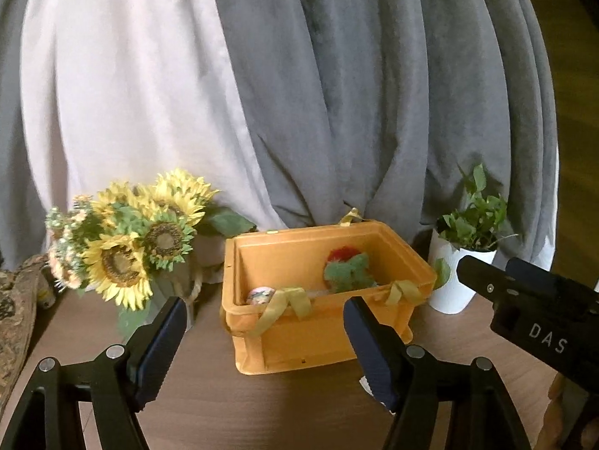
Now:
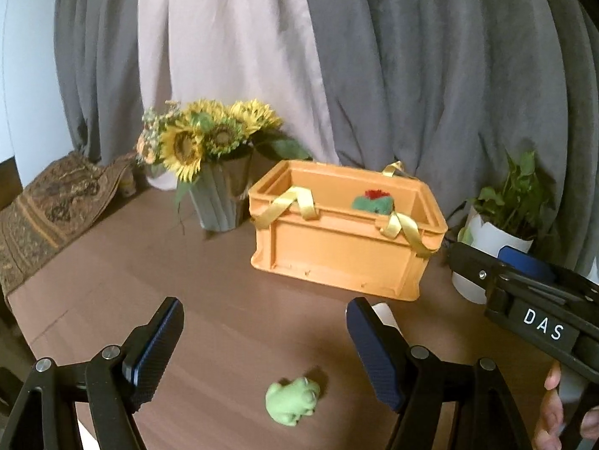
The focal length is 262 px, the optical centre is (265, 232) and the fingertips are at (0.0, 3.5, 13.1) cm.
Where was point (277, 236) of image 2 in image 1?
[265, 339]
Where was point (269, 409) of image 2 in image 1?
out of view
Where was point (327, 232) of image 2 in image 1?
[319, 318]
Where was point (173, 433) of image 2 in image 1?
out of view
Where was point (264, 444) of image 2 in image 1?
out of view
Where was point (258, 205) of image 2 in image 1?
[240, 319]
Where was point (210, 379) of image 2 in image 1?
out of view
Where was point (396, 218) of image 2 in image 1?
[396, 287]
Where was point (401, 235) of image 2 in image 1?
[401, 300]
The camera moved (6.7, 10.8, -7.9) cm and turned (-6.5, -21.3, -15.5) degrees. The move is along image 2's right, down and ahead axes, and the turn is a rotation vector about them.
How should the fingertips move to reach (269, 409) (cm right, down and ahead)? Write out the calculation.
In image 1: out of view, so can't triangulate
Depth ≈ 23.0 cm
Right of the camera ≈ 0.4 cm
Down from the camera ≈ 18.7 cm
Offset = (right, down, depth) − fingertips = (0.4, 18.7, 23.0) − (0.0, 3.5, 13.1) = (0.4, 15.2, 9.9) cm
Between the fingers? no
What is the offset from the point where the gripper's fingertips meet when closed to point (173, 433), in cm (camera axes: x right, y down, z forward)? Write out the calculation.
In image 1: out of view, so can't triangulate
Depth ≈ 20.9 cm
Right of the camera ≈ -10.1 cm
Down from the camera ≈ 21.9 cm
Offset = (right, down, depth) − fingertips = (-10.1, 21.9, 20.9) − (0.0, 3.5, 13.1) = (-10.1, 18.4, 7.8) cm
Between the fingers? no
